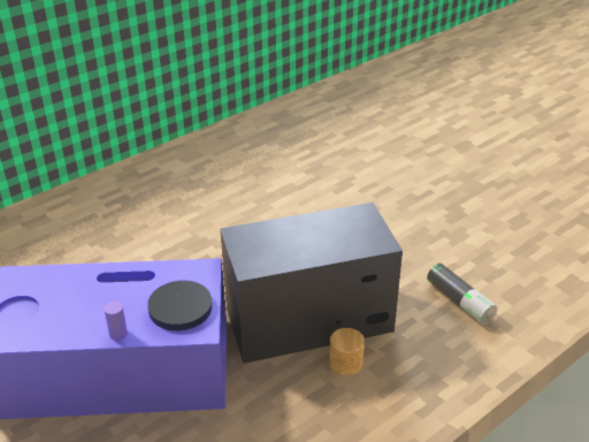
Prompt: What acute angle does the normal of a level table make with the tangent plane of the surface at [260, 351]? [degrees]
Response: 0

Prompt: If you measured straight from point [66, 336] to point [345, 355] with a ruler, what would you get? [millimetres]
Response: 218

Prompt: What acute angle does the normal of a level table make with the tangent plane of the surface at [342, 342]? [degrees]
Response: 89

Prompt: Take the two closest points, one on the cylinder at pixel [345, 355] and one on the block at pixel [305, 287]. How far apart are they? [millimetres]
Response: 9

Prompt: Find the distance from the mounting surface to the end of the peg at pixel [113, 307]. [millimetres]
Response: 27

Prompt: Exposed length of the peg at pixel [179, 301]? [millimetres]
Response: 7

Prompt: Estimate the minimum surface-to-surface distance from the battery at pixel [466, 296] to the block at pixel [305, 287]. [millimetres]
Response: 51

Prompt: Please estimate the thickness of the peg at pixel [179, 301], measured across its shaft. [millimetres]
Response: 49

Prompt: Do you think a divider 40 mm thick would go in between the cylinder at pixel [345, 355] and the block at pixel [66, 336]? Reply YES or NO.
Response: YES

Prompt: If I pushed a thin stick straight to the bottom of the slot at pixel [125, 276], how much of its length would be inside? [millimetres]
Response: 9

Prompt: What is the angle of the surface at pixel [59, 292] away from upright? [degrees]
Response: 90

